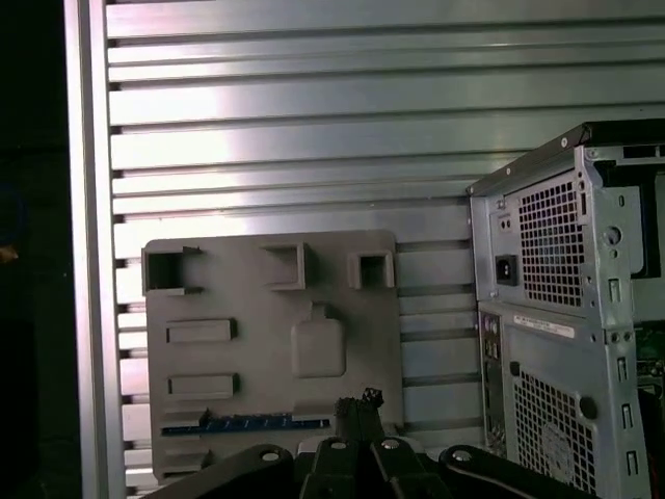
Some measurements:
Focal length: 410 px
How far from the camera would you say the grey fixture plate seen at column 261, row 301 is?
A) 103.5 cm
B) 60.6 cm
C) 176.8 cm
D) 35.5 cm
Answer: D) 35.5 cm
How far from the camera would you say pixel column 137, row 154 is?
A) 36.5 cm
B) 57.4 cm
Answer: A) 36.5 cm
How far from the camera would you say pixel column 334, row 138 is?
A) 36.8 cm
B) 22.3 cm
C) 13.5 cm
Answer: A) 36.8 cm
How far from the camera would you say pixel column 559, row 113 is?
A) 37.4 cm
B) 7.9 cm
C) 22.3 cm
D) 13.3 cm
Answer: A) 37.4 cm
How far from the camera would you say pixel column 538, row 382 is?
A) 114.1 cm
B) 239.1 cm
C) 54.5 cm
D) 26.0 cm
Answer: D) 26.0 cm
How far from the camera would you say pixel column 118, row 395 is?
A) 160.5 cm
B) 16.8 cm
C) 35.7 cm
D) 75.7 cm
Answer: C) 35.7 cm
